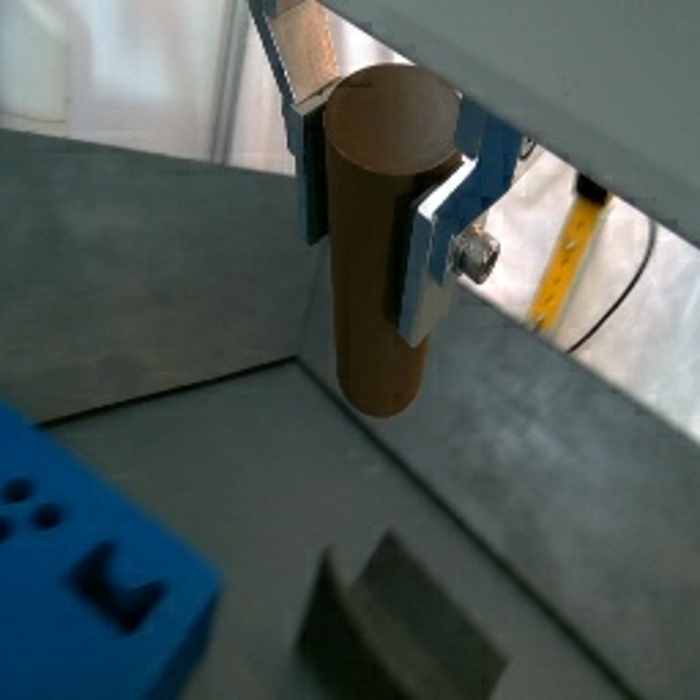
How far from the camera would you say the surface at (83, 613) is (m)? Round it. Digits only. 0.23
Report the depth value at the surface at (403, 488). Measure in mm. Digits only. 490
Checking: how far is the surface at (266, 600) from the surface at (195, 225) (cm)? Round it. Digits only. 34
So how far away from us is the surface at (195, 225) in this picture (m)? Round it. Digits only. 0.51
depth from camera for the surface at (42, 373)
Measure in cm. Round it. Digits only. 38
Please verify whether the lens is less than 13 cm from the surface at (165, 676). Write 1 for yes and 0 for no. 0
